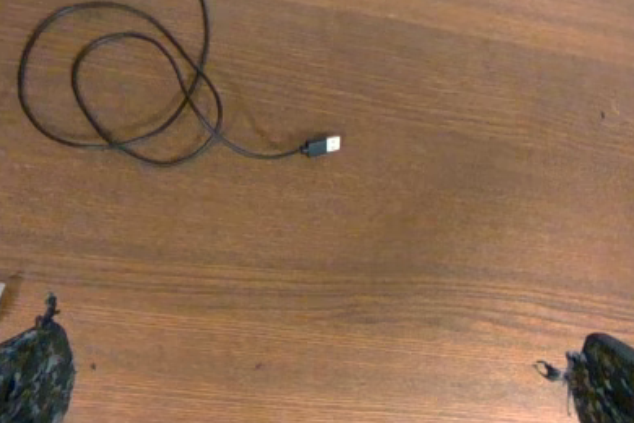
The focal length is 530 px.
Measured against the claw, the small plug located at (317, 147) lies left.
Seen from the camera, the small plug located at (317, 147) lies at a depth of 43.3 centimeters.
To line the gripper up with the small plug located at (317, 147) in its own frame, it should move 1.4 centimeters to the left and 10.1 centimeters down.
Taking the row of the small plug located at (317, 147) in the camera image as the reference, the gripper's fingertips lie below it.
